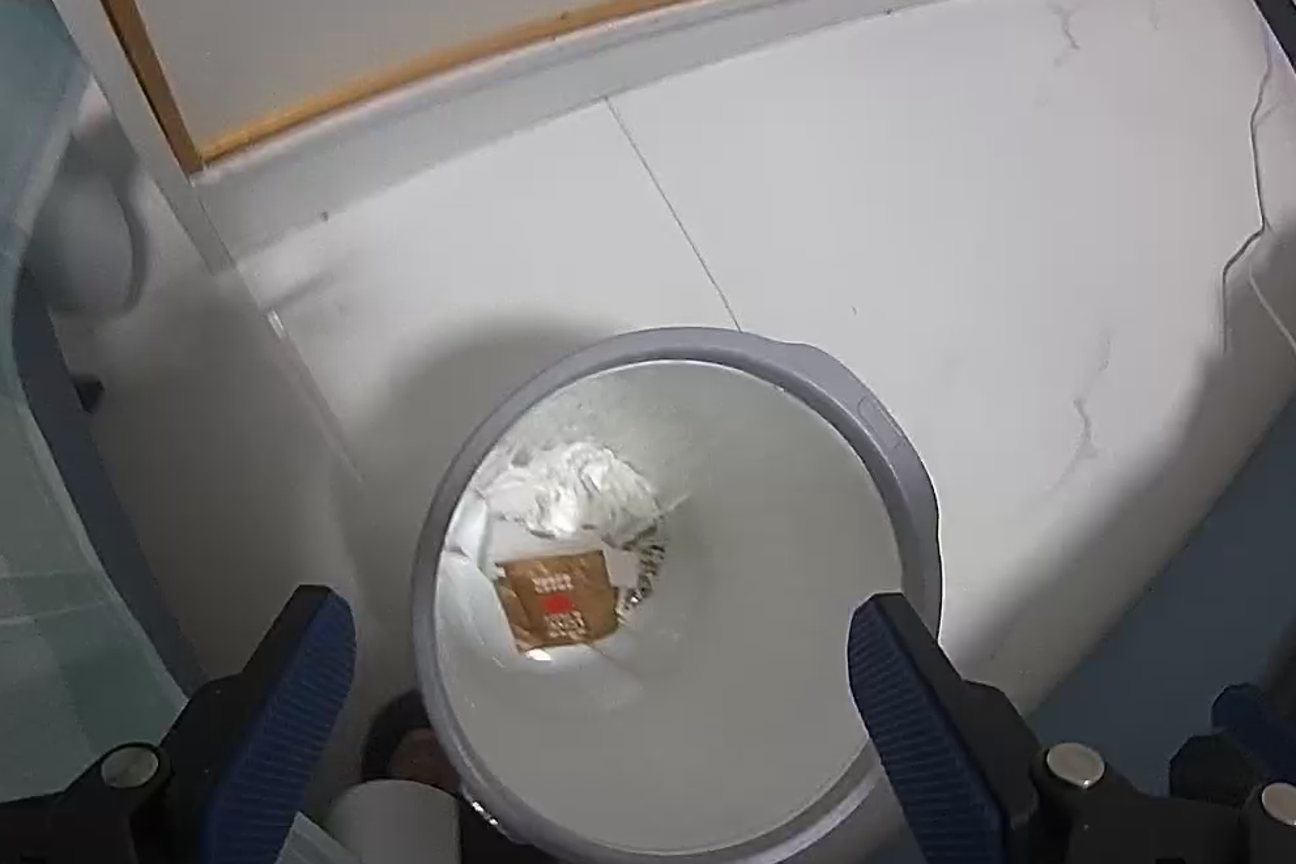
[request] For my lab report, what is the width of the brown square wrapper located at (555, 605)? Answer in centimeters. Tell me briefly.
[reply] Looks like 6.8 centimeters.
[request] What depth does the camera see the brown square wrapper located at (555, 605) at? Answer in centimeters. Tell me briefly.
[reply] It's roughly 44.5 centimeters from the lens.
